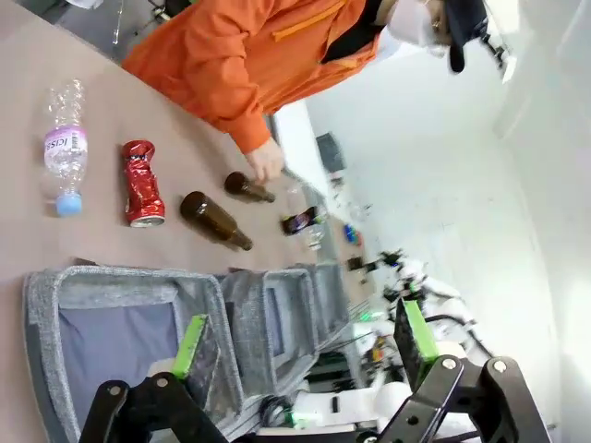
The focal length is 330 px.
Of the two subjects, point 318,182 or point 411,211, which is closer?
point 318,182

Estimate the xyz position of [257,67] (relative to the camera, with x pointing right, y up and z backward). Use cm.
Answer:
(-8.2, 33.5, -65.0)

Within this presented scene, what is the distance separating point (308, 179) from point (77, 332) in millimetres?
1293

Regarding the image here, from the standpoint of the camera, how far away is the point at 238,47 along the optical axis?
53.5cm

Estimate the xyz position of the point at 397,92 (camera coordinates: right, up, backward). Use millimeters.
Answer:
(909, 1194, -2734)

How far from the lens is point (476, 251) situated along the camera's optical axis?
340.0 cm

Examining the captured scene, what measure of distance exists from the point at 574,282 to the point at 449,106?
83.02 inches

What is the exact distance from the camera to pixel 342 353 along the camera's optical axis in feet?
6.784

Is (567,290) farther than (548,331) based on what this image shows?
No

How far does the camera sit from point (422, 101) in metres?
2.851

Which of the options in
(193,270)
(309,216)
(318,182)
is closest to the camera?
(193,270)

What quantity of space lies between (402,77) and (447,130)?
123.1 cm

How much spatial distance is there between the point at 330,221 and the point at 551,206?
2250 mm

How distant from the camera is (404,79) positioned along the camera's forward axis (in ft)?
8.363

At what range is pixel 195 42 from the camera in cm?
52.6

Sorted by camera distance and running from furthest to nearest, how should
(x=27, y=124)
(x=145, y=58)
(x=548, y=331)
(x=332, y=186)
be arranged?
(x=548, y=331) > (x=332, y=186) > (x=145, y=58) > (x=27, y=124)

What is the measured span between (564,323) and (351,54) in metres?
3.648

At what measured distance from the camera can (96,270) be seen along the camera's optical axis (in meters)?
0.275

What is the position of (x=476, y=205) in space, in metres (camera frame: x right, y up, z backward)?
(2.059, 0.239, -3.419)

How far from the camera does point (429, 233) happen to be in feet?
11.804

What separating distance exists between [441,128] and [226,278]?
11.555 feet

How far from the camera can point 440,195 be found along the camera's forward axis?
3570 millimetres

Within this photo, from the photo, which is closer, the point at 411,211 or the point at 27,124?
the point at 27,124
